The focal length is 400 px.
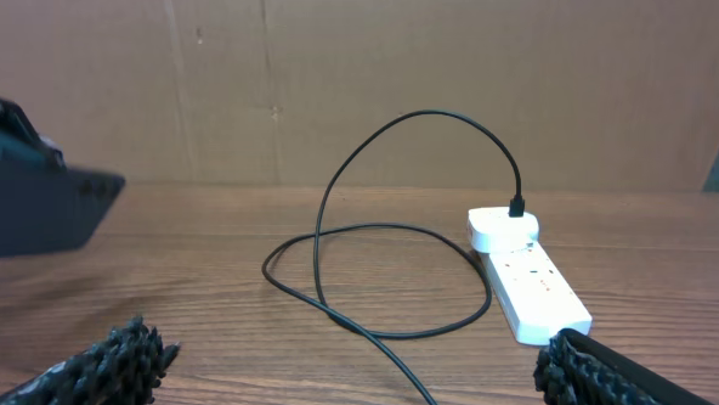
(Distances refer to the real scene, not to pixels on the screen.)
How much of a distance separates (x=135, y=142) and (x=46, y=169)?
419mm

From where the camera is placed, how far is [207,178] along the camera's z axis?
0.66 meters

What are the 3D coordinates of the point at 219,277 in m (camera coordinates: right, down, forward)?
(-0.153, 0.082, 0.429)

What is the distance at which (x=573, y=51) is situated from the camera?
0.53 metres

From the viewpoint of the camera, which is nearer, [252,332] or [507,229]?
[252,332]

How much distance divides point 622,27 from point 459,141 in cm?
25.4

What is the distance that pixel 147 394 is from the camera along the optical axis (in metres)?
0.09

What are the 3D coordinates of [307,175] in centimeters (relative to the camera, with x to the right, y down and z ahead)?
(-8.4, -4.3, 64.2)

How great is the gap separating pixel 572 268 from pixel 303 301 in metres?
0.29

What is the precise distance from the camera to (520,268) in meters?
0.39

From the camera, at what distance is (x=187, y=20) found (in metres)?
0.56

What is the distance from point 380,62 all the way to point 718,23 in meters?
0.44

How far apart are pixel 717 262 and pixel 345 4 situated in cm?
54.6

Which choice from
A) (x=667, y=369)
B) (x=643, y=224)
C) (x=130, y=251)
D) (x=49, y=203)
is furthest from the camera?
(x=643, y=224)

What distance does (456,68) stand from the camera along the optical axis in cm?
55.5

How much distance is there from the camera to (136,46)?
577 millimetres

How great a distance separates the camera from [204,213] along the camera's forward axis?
569mm

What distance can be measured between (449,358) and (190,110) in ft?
1.71

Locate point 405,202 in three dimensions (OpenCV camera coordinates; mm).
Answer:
(67, 0, 584)

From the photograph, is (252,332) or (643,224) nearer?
(252,332)

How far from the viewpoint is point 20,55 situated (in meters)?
0.60

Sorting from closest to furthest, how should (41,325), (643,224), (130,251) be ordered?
1. (41,325)
2. (130,251)
3. (643,224)

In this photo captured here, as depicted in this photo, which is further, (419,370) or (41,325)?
(41,325)
